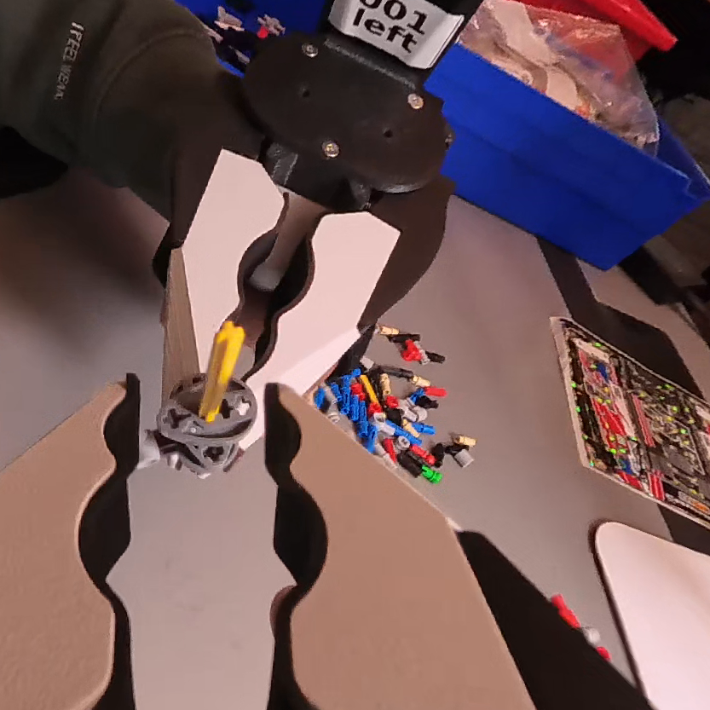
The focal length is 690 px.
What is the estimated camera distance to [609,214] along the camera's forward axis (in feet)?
2.28

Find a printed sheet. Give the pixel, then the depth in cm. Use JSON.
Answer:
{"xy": [665, 430], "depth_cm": 58.2}

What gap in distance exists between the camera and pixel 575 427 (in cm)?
50.8

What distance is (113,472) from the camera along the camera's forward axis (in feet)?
0.32

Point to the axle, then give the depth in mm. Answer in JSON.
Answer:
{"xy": [224, 368], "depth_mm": 152}

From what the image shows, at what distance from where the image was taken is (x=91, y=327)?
31.4 centimetres

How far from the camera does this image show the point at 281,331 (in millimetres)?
201

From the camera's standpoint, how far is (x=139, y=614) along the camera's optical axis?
23.0 centimetres

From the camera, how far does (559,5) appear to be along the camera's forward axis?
85.3 centimetres

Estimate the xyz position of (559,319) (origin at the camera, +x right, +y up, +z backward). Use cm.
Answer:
(15.2, 2.0, -60.6)

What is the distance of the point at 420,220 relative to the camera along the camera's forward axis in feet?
0.80
